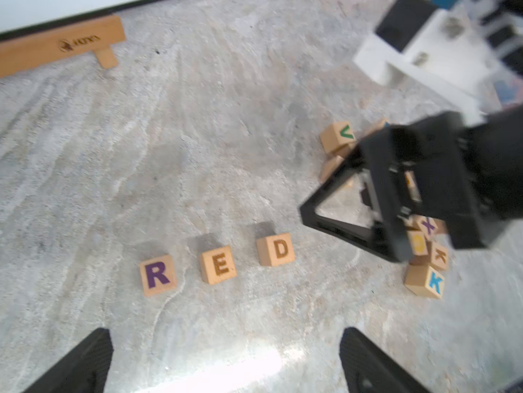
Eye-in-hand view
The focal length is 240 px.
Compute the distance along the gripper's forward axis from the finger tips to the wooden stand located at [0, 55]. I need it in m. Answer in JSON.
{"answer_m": 0.161}
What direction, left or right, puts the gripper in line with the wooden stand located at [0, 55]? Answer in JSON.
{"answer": "left"}
